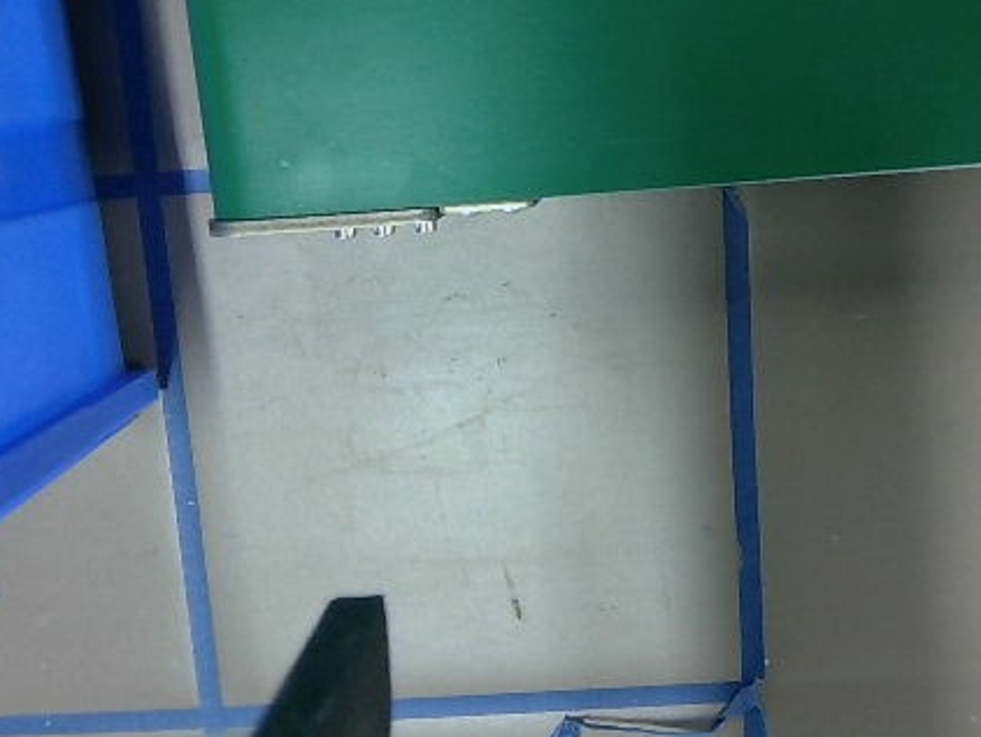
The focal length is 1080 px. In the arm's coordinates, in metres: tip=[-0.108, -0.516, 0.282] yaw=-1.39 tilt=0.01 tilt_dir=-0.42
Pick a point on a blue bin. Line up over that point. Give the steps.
Blue bin: at (15, 382)
Spot straight below the gripper: (674, 295)
Offset right in the image ≈ -0.229 m
Offset up in the image ≈ -0.011 m
Image right, in the arm's axes = (cos(yaw), sin(yaw)) = (cos(-1.39), sin(-1.39)) = (0.180, -0.984)
Image up, in the arm's axes = (-sin(yaw), cos(yaw)) = (0.984, 0.180)
Move = offset right × image right + offset up × image up = -0.229 × (0.180, -0.984) + (-0.011) × (0.984, 0.180) = (-0.052, 0.223) m
Target = tip + move = (-0.108, -0.516) + (-0.052, 0.223) = (-0.160, -0.293) m
Distance to move = √((-0.052)² + 0.223²) = 0.229 m
Lined up before moving (within 0.02 m)? 0.229 ≥ 0.02, so no
